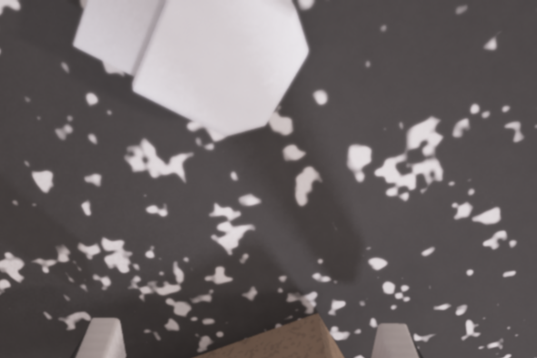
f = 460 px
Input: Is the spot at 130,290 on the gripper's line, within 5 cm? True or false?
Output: True
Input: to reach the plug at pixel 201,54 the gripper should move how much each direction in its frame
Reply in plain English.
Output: Shift 0.8 cm to the left, 6.9 cm up and 0.0 cm back.
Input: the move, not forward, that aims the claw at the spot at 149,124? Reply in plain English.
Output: Move the gripper 2.2 cm to the left and 5.2 cm up.
